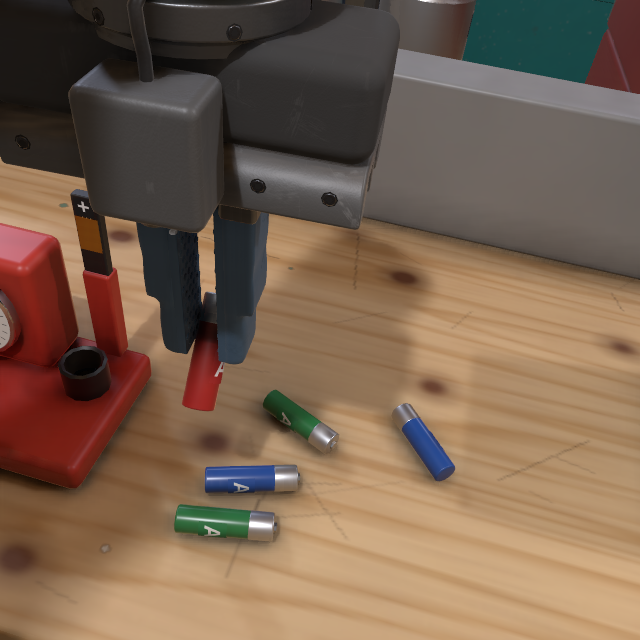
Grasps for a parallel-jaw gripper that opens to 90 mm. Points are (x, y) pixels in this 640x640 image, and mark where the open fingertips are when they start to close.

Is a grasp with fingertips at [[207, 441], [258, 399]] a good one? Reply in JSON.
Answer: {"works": false, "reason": "slips"}

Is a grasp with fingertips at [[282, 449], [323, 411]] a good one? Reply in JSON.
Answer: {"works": true}

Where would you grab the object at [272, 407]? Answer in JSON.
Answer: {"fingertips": [[278, 444], [318, 409]]}

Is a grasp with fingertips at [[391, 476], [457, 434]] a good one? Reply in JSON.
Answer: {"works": true}

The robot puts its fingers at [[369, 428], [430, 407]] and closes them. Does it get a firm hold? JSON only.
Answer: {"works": true}

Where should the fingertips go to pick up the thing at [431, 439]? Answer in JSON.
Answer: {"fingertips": [[394, 455], [444, 435]]}

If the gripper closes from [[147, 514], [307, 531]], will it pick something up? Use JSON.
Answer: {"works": true}

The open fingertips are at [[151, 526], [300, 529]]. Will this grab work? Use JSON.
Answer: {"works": true}

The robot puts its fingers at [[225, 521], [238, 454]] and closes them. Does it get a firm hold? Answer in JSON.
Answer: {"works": false, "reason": "blocked"}

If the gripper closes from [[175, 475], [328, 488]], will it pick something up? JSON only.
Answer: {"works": true}

